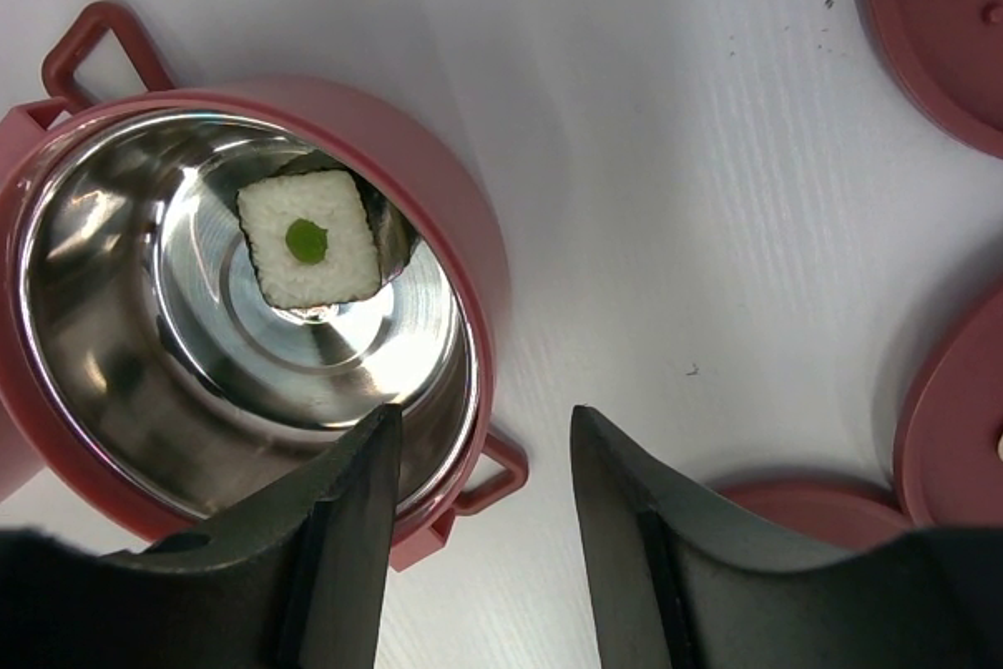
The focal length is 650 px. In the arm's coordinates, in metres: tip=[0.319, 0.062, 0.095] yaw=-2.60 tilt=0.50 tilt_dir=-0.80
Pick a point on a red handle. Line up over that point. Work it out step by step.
Red handle: at (103, 17)
Spot straight below the gripper: (495, 377)
Offset right in the picture ~ -0.127 m
Offset up in the picture ~ 0.092 m
Picture right, in the arm's axes = (cos(yaw), sin(yaw)) = (cos(-2.60), sin(-2.60)) = (-0.857, -0.516)
Picture up, in the arm's axes = (-sin(yaw), cos(yaw)) = (0.516, -0.857)
Move = offset right * picture right + offset up * picture up = -0.127 * (-0.857, -0.516) + 0.092 * (0.516, -0.857) = (0.156, -0.013) m
New position = tip + move = (0.319, 0.062) + (0.156, -0.013) = (0.475, 0.049) m
Distance to move = sqrt(0.156**2 + (-0.013)**2) = 0.157 m
Lined up already (within 0.02 m)? 0.157 >= 0.02, so no
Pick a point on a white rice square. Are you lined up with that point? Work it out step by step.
White rice square: at (324, 196)
Spot straight below the gripper: (495, 377)
Offset right in the picture ~ -0.055 m
Offset up in the picture ~ 0.041 m
Picture right, in the arm's axes = (cos(yaw), sin(yaw)) = (cos(-2.60), sin(-2.60)) = (-0.857, -0.516)
Picture up, in the arm's axes = (-sin(yaw), cos(yaw)) = (0.516, -0.857)
Move = offset right * picture right + offset up * picture up = -0.055 * (-0.857, -0.516) + 0.041 * (0.516, -0.857) = (0.068, -0.007) m
New position = tip + move = (0.319, 0.062) + (0.068, -0.007) = (0.387, 0.055) m
Distance to move = sqrt(0.068**2 + (-0.007)**2) = 0.068 m
Lined up (within 0.02 m)? 0.068 >= 0.02, so no
